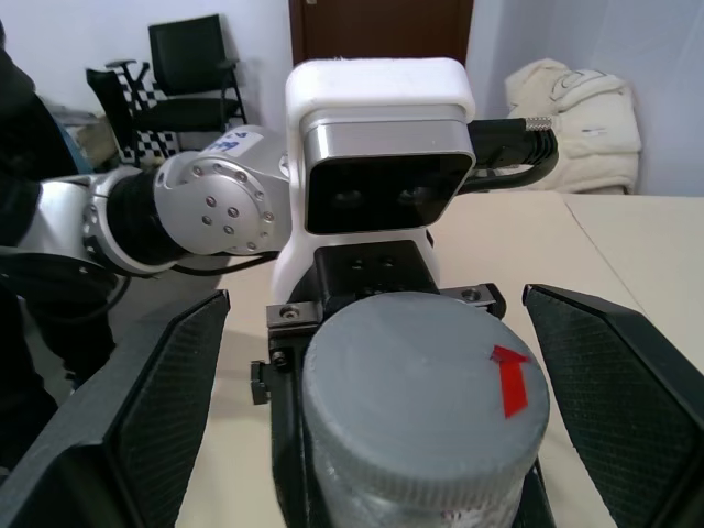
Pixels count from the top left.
[request] How far back from the lens is the surface at (x=344, y=362)?
[reply] About 7.9 centimetres
[request] Please compare the surface at (x=658, y=111) and the surface at (x=653, y=510) and say which is nearer to the camera.
[reply] The surface at (x=653, y=510)
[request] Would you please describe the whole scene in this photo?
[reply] A gripper's two black textured jaws are on either side of a jar with a grey lid marked by a red arrow, above a cream table. Facing the camera is another piece of robotic equipment, with a white and silver housing, a dark glossy front panel and a jointed arm to the left. In the background are a black chair, a brown door and a pile of cream fabric.
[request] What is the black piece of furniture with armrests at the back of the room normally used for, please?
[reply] It is a chair, normally used for sitting on.
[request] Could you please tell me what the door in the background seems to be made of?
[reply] Brown wood, by the look of it.
[request] What distance is the lid at (x=424, y=386) from the camera at?
[reply] About 7.6 centimetres
